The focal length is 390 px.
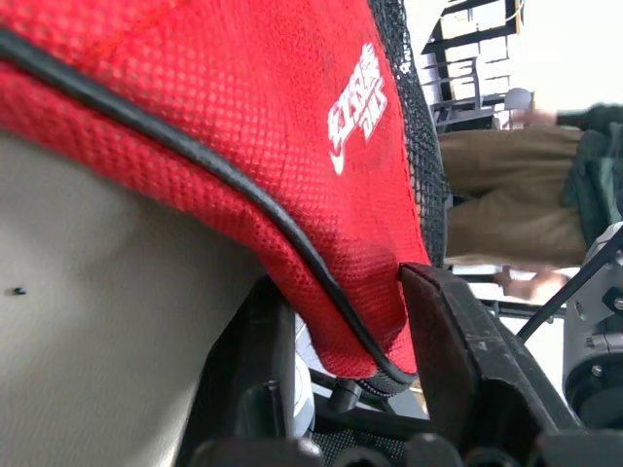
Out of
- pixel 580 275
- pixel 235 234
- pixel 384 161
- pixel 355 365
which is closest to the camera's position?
pixel 235 234

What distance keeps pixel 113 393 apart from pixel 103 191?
0.041 meters

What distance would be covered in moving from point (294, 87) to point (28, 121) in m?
0.049

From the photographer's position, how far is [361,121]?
12.3 cm

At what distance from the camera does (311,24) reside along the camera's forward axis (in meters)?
0.100

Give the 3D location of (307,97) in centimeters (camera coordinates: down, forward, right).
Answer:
(-3.1, 8.7, -0.1)

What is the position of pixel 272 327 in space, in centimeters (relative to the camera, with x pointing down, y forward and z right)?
(1.6, 6.6, -0.7)

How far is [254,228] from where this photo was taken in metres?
0.060

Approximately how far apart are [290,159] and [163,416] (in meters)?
0.064

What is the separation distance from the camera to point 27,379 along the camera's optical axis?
0.217 feet

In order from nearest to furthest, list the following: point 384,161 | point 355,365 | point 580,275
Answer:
1. point 355,365
2. point 384,161
3. point 580,275

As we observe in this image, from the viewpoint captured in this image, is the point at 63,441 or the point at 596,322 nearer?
the point at 63,441

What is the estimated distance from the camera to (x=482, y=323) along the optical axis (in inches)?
2.70

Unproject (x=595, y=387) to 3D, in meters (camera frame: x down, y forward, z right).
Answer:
(0.072, 0.178, 0.134)

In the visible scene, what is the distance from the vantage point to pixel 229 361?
64 millimetres

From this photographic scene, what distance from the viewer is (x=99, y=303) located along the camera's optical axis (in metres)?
0.074

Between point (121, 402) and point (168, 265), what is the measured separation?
30mm

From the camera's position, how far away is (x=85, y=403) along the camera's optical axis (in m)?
0.073

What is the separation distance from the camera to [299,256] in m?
0.067

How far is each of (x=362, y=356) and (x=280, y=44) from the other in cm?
7.3

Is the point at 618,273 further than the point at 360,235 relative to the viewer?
Yes
